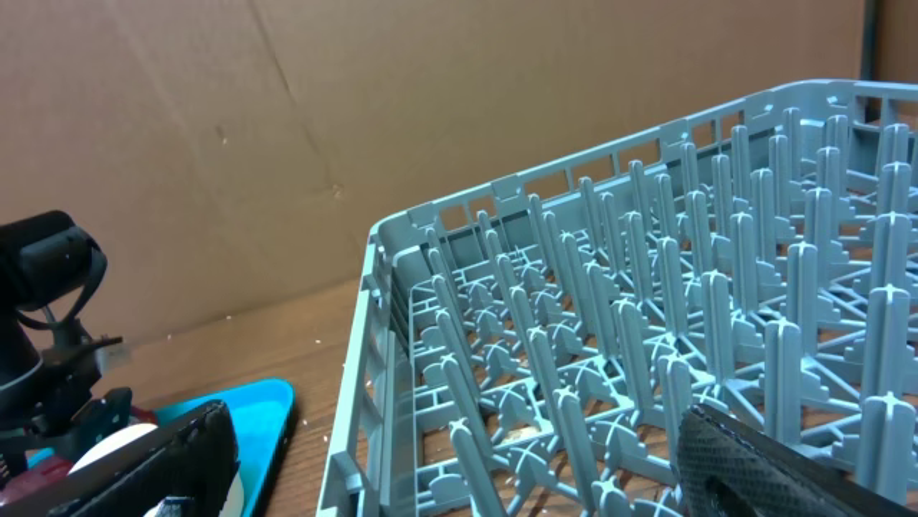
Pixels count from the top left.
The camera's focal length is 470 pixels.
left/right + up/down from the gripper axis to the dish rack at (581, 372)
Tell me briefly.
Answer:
It's 8.5 cm to the right and 13.1 cm down.
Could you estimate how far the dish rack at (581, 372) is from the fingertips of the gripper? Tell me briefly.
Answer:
24.0 cm in a straight line.
